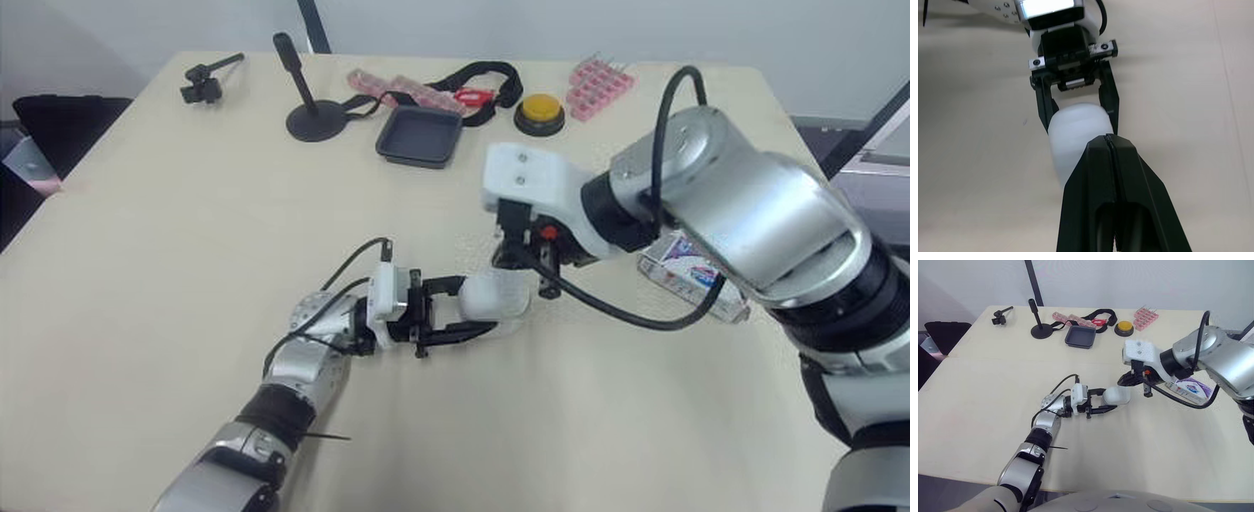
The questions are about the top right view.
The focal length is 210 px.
How distant is the spot at (1000,28) from the case at (1076,136) in m? Reply in plain English.
0.223 m

In this photo, does the spot at (1000,28) lie less than 0.1 m from the point the shot was taken from?
nope

how much deeper in the frame is the spot at (1222,10) than the case at (1076,136)
Measure in m. Reply in plain English.
I'd say 0.152 m.

is the spot at (1050,52) nearer to camera compared to the spot at (1160,193)
nope

